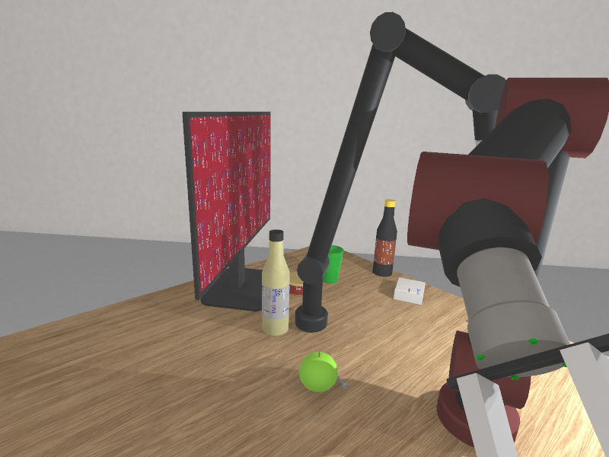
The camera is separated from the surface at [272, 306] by 77 cm.
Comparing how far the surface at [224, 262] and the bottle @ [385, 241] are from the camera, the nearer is the surface at [224, 262].
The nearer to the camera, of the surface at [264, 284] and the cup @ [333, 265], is the surface at [264, 284].
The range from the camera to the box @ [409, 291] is 94 cm.
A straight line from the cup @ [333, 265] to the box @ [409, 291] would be 21 cm long.
